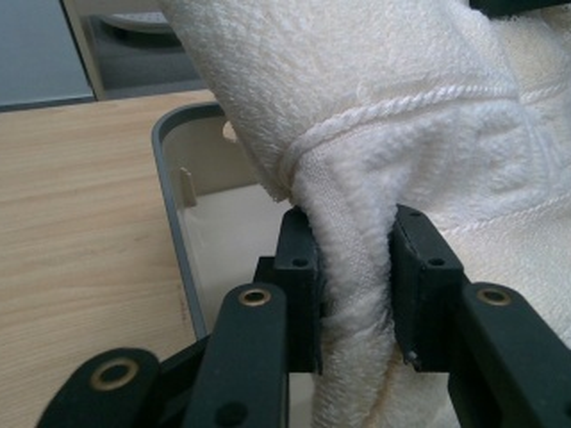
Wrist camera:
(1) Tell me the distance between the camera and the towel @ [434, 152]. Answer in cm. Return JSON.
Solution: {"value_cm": 9.6}
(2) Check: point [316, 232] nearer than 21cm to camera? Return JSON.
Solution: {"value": true}
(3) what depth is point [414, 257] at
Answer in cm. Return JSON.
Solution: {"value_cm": 7.6}
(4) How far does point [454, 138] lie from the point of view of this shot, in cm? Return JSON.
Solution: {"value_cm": 9.8}
